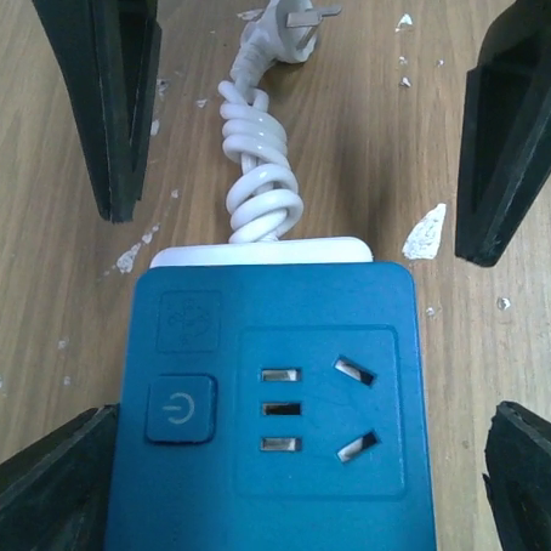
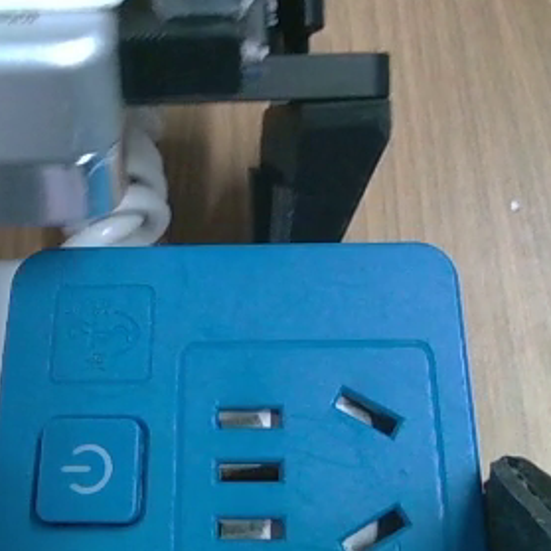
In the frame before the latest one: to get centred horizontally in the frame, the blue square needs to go right.
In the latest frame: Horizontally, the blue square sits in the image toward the left.
